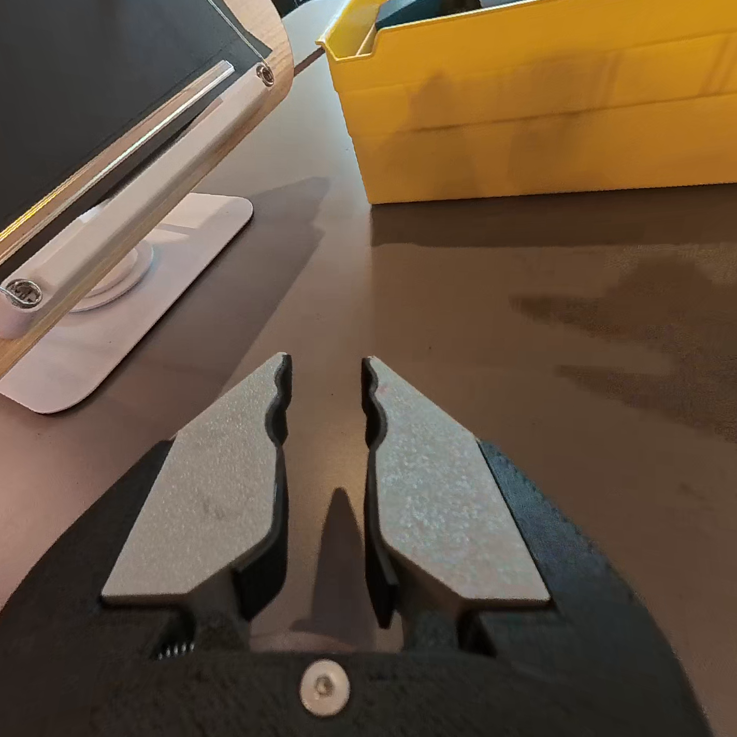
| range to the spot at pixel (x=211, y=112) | 0.229 metres |
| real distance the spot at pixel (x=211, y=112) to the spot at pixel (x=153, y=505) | 0.231 metres |
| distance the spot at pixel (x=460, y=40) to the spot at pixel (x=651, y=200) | 0.143 metres |
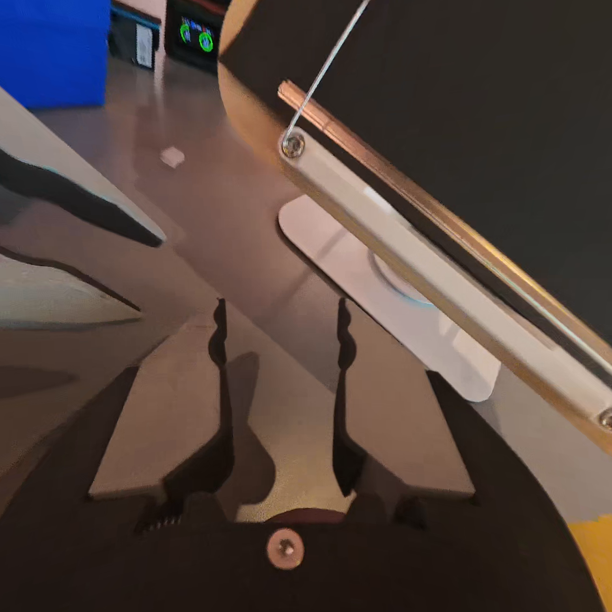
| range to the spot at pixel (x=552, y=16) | 0.145 metres |
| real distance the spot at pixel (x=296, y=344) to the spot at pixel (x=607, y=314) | 0.154 metres |
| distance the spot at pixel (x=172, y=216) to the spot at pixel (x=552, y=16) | 0.215 metres |
